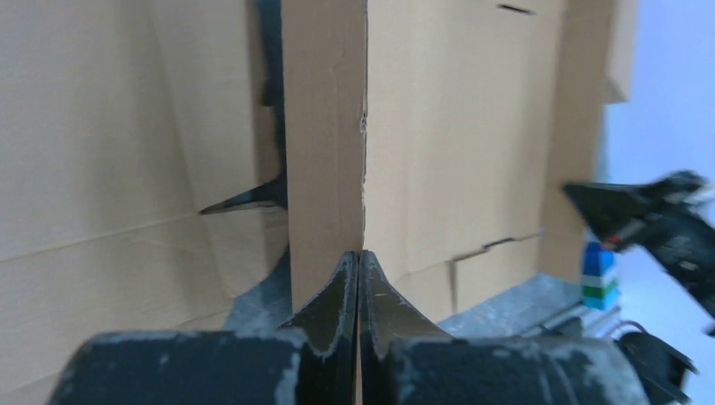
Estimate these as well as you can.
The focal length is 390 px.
farther from camera (the sheet near (452, 127) vs pixel (31, 327)) = sheet near (452, 127)
far object pixel (553, 130) vs pixel (679, 137) = pixel (679, 137)
pixel (492, 294) distance from viewpoint (cm) = 44.8
